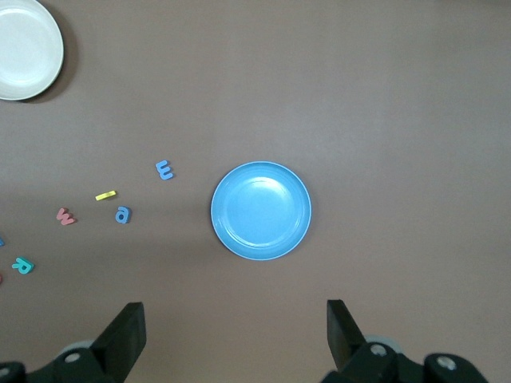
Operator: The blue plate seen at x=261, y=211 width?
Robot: 19.7 cm
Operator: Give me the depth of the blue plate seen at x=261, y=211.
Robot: 62.7 cm
